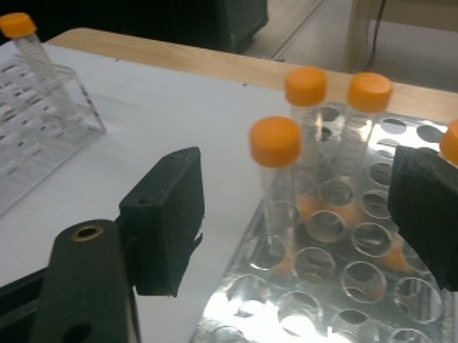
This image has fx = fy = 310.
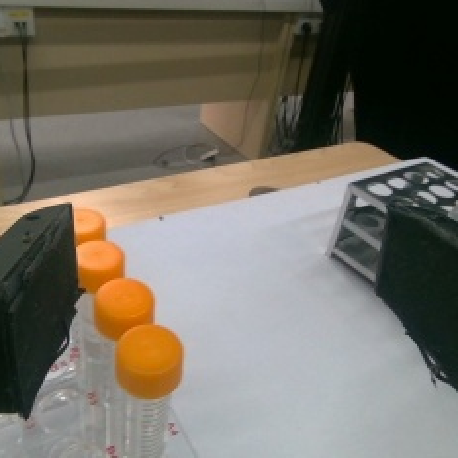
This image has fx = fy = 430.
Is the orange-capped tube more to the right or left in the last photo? left
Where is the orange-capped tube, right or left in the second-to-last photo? right
